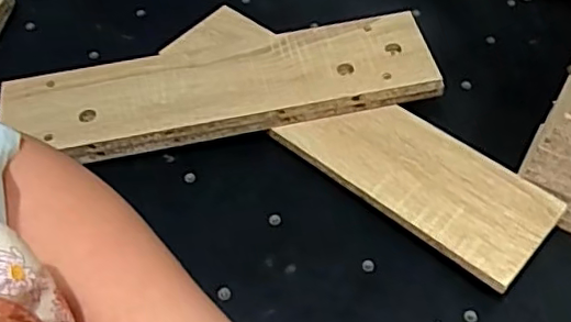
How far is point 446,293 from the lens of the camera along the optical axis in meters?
0.49

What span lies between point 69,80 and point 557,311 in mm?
443

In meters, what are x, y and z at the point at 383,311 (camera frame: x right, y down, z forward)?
(0.072, 0.111, 0.484)

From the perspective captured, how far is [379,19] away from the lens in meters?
0.61

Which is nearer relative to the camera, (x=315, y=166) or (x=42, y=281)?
(x=42, y=281)

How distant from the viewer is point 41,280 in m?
0.28

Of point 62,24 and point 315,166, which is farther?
point 62,24

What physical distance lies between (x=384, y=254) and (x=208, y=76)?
0.722 feet

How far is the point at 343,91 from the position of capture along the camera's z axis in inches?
22.25

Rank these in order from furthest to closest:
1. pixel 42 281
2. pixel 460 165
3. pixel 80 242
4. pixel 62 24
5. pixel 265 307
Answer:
pixel 62 24
pixel 460 165
pixel 265 307
pixel 80 242
pixel 42 281

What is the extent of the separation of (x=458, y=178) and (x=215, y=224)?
7.84 inches

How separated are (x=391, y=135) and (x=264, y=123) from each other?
0.11 metres

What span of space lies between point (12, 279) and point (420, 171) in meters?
0.35

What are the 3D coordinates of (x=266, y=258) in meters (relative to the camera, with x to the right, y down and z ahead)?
(-0.015, 0.076, 0.507)

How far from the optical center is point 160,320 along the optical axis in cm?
30.2

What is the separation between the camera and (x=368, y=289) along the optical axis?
49.7 centimetres

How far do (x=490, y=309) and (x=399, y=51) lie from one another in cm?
23.7

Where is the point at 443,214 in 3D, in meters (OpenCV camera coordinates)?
(0.121, 0.041, 0.506)

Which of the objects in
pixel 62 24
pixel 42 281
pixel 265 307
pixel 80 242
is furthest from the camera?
pixel 62 24

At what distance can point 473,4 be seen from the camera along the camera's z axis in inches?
28.89

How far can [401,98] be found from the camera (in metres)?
0.57

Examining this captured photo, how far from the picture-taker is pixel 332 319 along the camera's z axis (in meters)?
0.48

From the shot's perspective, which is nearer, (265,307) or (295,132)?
(265,307)
